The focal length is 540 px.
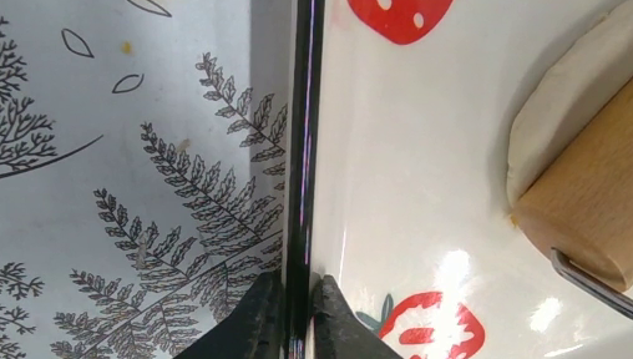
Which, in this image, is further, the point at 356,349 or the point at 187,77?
the point at 187,77

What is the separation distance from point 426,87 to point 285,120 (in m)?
0.04

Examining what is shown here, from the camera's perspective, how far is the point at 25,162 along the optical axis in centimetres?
10.7

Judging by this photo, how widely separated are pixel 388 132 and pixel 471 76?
0.03 metres

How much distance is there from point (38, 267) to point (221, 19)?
6.8 cm

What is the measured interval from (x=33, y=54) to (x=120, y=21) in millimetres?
17

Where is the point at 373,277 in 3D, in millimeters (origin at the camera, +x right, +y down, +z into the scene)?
(17, 30, 165)

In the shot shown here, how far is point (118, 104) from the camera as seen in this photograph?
112mm

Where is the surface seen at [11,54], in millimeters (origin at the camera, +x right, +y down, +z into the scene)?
(-57, -23, 99)

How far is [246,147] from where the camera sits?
0.13 meters

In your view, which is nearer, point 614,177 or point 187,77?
point 187,77

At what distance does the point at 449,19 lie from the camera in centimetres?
14.1

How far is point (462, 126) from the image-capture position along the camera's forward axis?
158 millimetres

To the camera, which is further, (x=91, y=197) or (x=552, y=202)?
(x=552, y=202)

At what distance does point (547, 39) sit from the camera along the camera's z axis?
0.16 m

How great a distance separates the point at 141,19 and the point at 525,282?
0.549 ft

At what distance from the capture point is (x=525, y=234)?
0.584ft

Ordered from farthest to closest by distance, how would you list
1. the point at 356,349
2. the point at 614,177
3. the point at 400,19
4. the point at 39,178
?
the point at 614,177, the point at 400,19, the point at 39,178, the point at 356,349

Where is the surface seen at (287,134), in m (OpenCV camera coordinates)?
(-0.007, -0.011, 0.134)

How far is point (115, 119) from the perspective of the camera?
0.11m

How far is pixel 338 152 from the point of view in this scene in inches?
5.53

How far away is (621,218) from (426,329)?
0.07 m

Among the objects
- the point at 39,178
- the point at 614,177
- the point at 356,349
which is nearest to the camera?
the point at 356,349
